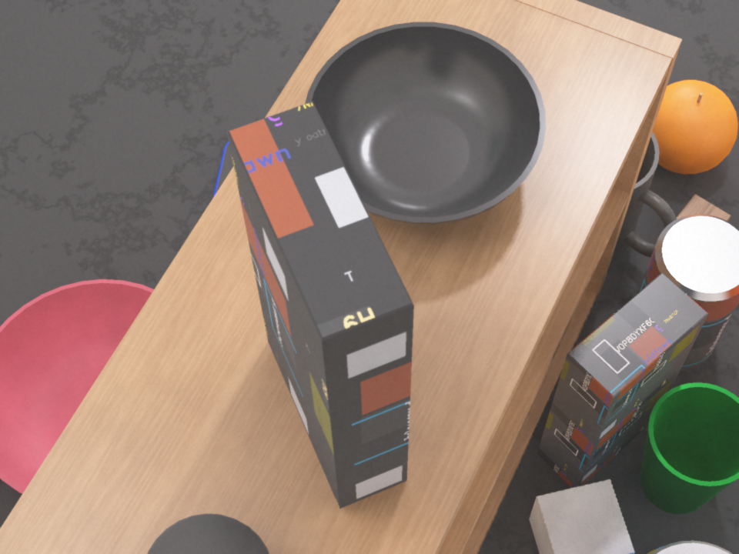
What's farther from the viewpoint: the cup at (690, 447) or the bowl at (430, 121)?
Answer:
The cup.
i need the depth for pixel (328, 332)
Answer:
Approx. 16.8 in.
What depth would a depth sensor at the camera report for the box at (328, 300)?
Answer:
Approx. 17.0 in.
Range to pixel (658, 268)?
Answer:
Approx. 33.3 in.
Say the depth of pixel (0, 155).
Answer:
Approx. 40.7 in.
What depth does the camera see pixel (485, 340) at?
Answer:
Approx. 24.6 in.
